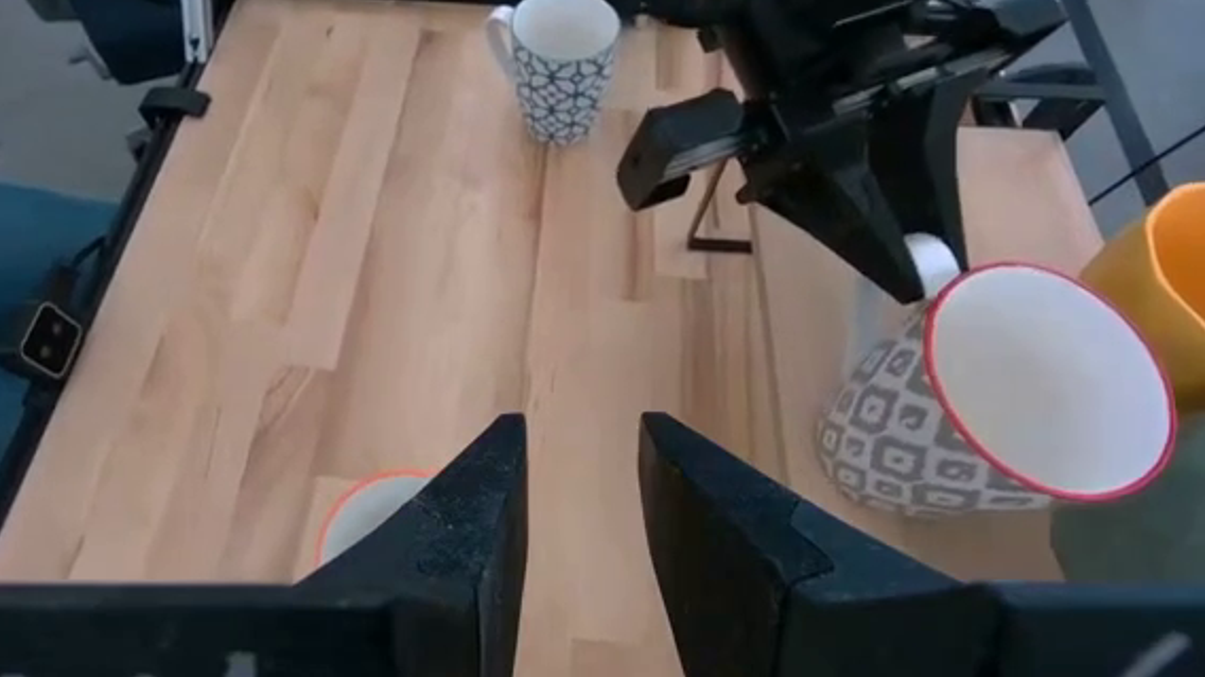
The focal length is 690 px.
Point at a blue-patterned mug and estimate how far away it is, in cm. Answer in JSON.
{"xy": [556, 60], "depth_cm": 51.0}
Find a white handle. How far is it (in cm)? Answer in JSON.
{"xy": [499, 20], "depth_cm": 54.9}
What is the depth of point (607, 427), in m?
0.489
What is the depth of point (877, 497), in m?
0.293
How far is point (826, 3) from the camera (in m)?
0.252
